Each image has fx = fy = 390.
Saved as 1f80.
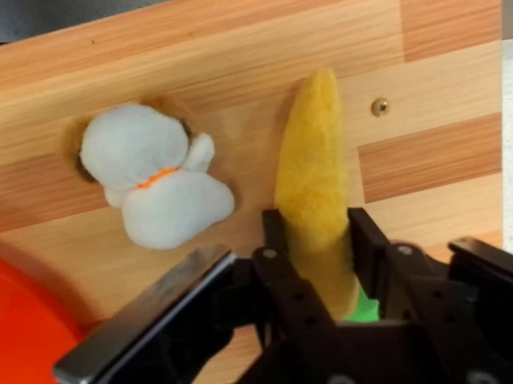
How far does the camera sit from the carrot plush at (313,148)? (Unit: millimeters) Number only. 155
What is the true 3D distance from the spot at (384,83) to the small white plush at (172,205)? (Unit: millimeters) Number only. 109
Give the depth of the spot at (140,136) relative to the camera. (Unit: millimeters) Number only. 146
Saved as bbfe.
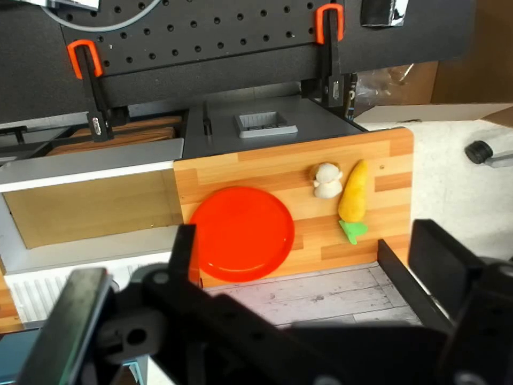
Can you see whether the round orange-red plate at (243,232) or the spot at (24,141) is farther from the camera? spot at (24,141)
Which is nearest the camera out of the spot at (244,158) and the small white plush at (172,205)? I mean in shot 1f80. small white plush at (172,205)
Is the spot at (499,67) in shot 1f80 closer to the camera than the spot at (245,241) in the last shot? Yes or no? Yes
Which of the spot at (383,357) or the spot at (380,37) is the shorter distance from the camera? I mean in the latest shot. spot at (383,357)
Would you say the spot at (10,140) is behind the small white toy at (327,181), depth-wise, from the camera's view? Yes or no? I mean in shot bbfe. Yes
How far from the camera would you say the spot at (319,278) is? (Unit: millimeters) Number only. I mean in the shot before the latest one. 157
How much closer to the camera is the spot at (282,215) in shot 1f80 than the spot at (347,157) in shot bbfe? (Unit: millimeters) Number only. 494
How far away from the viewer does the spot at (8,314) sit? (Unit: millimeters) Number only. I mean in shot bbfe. 704
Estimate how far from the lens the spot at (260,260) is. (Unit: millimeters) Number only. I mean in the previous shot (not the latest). 128
